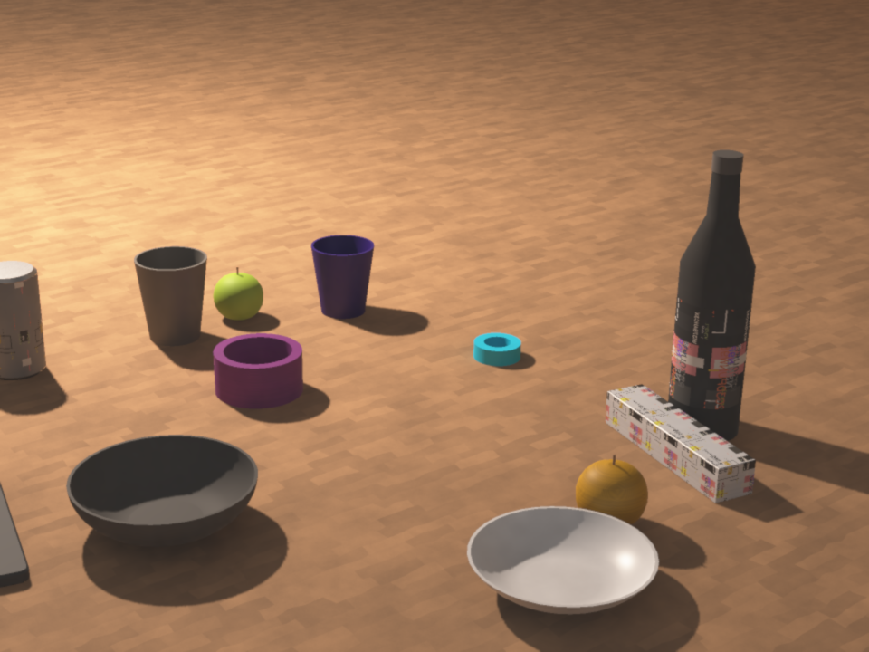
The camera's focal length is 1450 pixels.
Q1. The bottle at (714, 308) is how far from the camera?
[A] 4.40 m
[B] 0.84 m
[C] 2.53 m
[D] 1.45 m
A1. D

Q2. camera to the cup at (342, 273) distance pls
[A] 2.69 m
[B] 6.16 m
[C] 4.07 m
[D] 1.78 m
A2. D

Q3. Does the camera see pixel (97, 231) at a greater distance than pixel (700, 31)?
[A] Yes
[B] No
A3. B

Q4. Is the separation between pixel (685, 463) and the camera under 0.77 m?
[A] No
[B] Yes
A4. A

